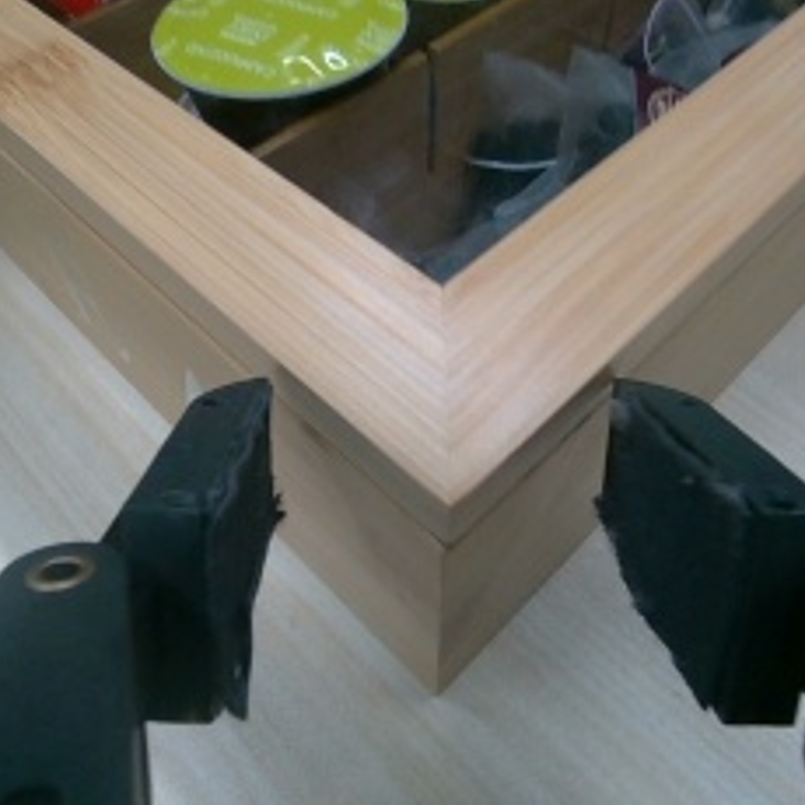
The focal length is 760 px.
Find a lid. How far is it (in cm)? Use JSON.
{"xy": [267, 33], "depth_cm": 15.3}
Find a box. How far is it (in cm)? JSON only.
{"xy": [222, 285], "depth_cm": 10.1}
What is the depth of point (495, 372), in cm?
9.5
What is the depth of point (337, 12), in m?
0.156
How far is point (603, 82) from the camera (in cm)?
14.8
